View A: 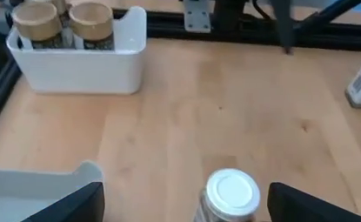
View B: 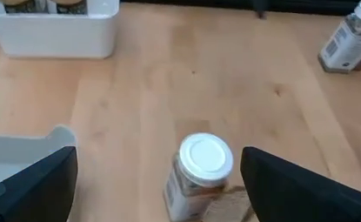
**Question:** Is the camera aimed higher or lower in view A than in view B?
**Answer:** higher

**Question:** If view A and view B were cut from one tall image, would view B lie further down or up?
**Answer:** down

